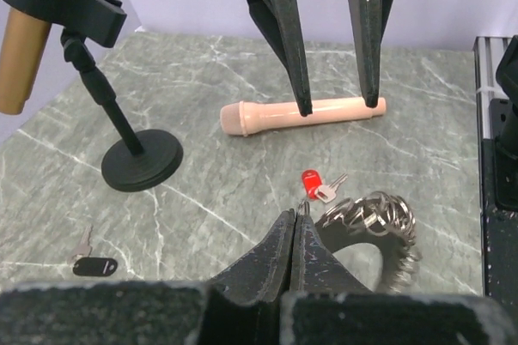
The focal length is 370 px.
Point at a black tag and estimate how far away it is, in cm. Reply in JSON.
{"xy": [92, 266], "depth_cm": 41.2}
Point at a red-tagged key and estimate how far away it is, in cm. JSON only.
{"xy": [309, 177], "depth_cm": 47.7}
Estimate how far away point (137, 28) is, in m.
0.819
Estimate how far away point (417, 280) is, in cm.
37.6
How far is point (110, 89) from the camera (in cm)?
43.2
